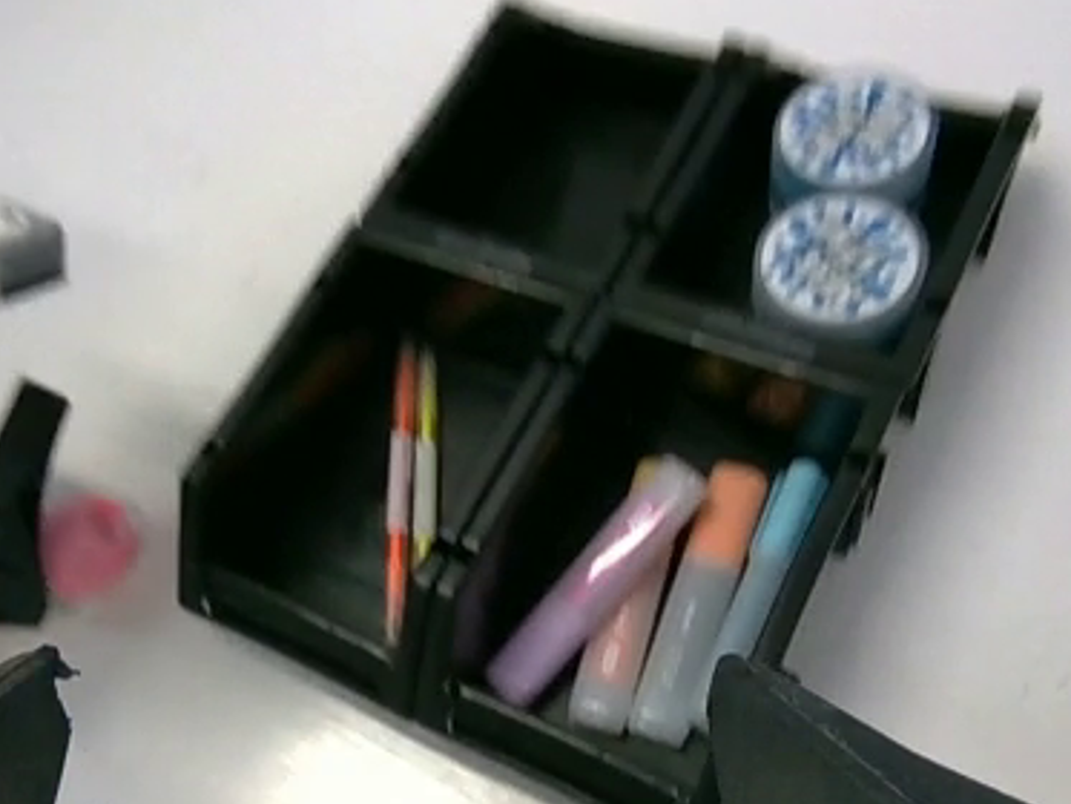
Operator: Judging by the image, how wide do you think the round blue-white tape roll at (839,259) is in cm?
Robot: Roughly 6.2cm.
Operator: Could you check which is nearer to the camera, the round blue-white tape roll at (839,259) or the yellow marker at (423,366)?
Robot: The round blue-white tape roll is closer.
